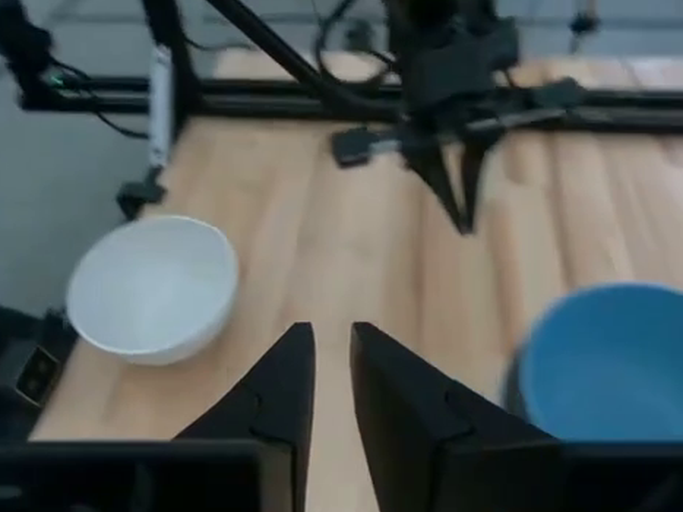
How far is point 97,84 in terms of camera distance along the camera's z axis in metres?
0.692

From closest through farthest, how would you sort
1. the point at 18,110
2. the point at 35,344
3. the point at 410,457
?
the point at 410,457
the point at 35,344
the point at 18,110

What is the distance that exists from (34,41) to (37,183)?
54.25 inches

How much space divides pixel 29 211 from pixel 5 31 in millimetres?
1304

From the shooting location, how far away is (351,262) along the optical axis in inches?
19.94

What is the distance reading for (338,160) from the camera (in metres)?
0.404

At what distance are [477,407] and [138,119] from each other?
0.728 m

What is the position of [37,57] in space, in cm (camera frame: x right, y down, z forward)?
(-43.4, -28.4, 63.6)

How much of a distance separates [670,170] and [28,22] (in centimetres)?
83.9

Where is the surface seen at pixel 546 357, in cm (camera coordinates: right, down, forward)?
(12.7, 6.4, 30.9)

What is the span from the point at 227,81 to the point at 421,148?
43.7cm

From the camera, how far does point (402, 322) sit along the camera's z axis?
46.1 centimetres

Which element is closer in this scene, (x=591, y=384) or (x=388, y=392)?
(x=388, y=392)

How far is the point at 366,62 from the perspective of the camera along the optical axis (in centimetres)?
73.0

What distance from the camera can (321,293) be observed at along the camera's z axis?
1.580 ft

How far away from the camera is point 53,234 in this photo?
5.224 feet

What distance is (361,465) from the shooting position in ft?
1.238

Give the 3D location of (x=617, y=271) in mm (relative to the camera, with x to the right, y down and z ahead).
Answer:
(273, 15, 499)

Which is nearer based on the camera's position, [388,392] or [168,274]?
[388,392]

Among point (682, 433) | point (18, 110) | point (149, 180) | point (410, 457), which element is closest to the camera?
point (410, 457)

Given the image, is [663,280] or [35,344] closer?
[35,344]

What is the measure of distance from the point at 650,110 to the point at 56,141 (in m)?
2.088

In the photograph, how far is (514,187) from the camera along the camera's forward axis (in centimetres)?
57.5
